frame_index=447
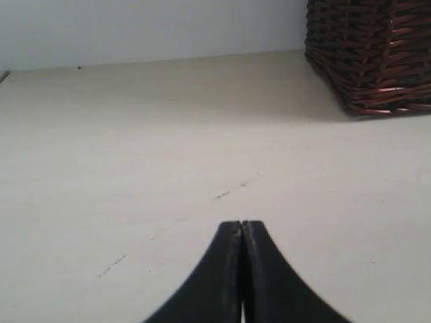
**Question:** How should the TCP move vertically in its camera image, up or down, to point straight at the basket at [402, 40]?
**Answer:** up

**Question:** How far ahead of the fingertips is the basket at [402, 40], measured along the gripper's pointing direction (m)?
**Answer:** 0.329 m

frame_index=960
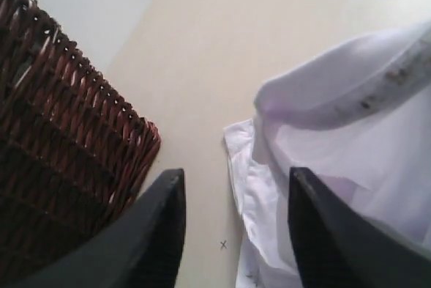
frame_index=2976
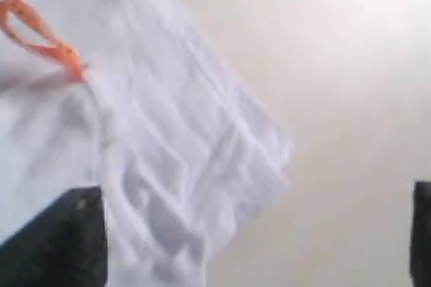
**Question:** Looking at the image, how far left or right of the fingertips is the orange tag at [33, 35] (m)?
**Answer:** left 0.109 m

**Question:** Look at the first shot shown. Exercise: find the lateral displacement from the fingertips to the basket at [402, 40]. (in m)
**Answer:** right 0.176 m

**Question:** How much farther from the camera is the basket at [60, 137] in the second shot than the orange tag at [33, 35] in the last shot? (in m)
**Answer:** 0.085 m

